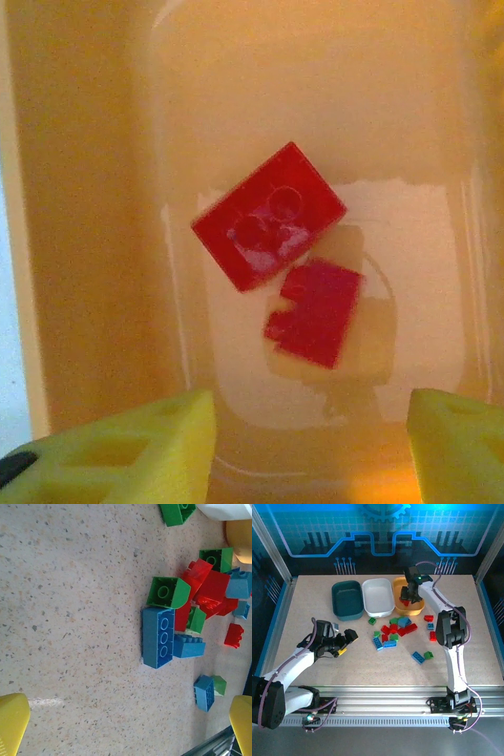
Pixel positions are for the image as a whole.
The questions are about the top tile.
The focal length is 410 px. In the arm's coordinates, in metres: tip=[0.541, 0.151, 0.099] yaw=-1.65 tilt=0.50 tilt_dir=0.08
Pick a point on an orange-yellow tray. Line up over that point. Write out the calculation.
Orange-yellow tray: at (74, 210)
Where the gripper would land: (322, 362)
Gap right in the image ≈ -0.076 m
Gap up in the image ≈ 0.051 m
Image right, in the arm's axes = (cos(yaw), sin(yaw)) = (cos(-1.65), sin(-1.65)) = (-0.079, -0.997)
Image up, in the arm's axes = (-sin(yaw), cos(yaw)) = (0.997, -0.079)
Move = gap right × image right + gap up × image up = -0.076 × (-0.079, -0.997) + 0.051 × (0.997, -0.079) = (0.057, 0.072) m
Target = tip + move = (0.541, 0.151) + (0.057, 0.072) = (0.598, 0.223) m
Distance to move = √(0.057² + 0.072²) = 0.092 m
Lined up before moving (within 0.02 m)? 0.092 ≥ 0.02, so no
